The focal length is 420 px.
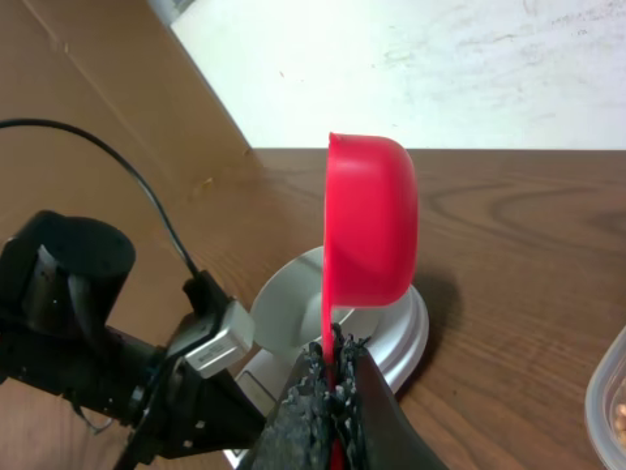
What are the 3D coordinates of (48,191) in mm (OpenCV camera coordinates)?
(-578, -96, 932)

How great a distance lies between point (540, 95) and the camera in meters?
0.444

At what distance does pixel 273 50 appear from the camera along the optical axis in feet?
2.480

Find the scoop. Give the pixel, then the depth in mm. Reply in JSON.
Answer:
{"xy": [368, 218], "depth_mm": 96}

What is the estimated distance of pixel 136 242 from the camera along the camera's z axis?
103.4cm

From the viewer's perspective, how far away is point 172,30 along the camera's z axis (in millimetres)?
993

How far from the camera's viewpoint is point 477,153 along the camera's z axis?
0.553 metres

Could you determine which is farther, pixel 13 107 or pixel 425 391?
pixel 13 107

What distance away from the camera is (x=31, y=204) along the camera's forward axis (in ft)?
3.018

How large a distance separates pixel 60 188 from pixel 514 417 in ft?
3.231

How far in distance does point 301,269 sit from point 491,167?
277mm

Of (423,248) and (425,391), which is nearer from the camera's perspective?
(425,391)

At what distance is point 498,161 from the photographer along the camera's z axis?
0.515 m

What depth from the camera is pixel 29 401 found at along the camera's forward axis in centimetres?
67.8

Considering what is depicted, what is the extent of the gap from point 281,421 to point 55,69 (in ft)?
3.459

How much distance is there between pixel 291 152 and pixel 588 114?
632mm

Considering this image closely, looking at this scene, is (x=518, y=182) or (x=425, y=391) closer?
(x=425, y=391)

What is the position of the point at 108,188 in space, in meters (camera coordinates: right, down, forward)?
(-0.475, -0.108, 0.993)
